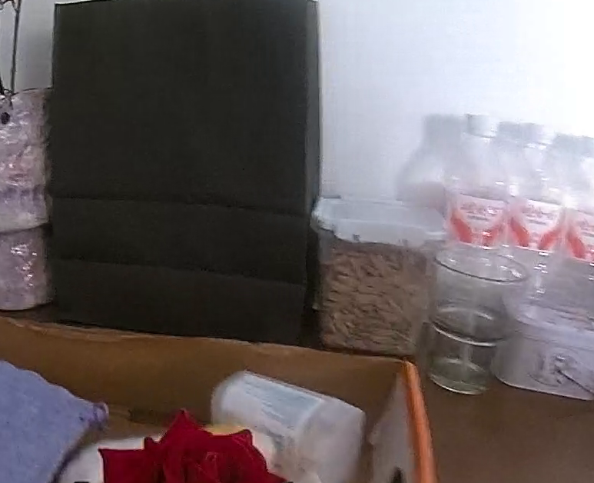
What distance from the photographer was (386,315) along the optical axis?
20.47 inches

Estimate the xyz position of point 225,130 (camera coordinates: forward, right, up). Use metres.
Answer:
(0.494, -0.059, 0.098)

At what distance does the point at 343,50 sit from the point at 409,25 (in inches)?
2.94

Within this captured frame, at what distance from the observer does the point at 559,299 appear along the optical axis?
0.536 metres

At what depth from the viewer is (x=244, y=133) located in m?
0.490

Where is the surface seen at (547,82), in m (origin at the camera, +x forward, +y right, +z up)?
(0.541, 0.263, 0.173)

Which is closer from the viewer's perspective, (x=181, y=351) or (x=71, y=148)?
(x=181, y=351)

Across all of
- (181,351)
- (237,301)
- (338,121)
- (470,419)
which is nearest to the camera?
(181,351)

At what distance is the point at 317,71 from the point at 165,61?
13.6cm

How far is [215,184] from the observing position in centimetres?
50.7

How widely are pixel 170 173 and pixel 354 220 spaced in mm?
170

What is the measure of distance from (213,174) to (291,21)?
0.504ft

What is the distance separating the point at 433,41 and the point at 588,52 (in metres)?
0.168

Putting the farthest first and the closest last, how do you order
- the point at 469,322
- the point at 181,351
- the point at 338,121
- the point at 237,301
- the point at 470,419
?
the point at 338,121, the point at 237,301, the point at 469,322, the point at 470,419, the point at 181,351

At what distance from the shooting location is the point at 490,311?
50.8 centimetres

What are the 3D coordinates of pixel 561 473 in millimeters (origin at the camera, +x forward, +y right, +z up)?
(367, 203, -156)

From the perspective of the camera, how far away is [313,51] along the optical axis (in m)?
0.479

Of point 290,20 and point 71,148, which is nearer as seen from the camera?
point 290,20

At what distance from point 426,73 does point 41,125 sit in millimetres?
394

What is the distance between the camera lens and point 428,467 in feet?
0.836

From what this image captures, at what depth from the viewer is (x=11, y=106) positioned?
1.667ft

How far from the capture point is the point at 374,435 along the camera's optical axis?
369 mm
